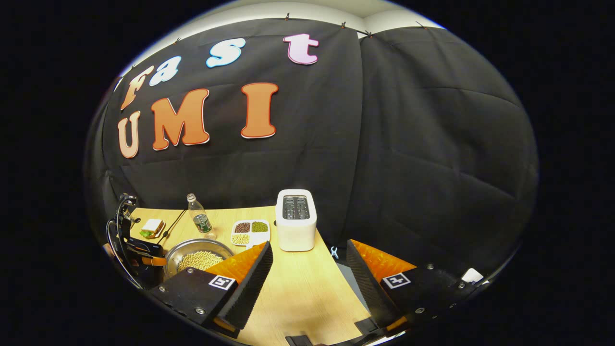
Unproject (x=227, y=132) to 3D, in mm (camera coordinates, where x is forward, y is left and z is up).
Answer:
(624, 348, 290)

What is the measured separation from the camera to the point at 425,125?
0.417 metres

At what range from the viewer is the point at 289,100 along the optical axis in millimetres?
609

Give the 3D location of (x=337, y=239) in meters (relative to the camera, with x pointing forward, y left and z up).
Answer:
(1.011, -0.226, -0.397)

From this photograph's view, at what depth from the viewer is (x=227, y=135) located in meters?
0.632

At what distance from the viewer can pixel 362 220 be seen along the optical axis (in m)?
0.800

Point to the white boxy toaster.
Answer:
(296, 219)

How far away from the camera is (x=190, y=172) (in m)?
0.663

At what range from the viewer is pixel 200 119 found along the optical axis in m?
0.545

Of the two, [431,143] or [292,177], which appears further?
[292,177]

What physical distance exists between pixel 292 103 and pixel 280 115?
3.33 inches

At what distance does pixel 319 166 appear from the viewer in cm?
78.0

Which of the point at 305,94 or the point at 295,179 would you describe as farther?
the point at 295,179

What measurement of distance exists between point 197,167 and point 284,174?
46.2 centimetres

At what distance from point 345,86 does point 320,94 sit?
137mm

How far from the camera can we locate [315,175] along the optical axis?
31.52 inches

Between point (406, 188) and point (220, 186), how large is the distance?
88.6 cm
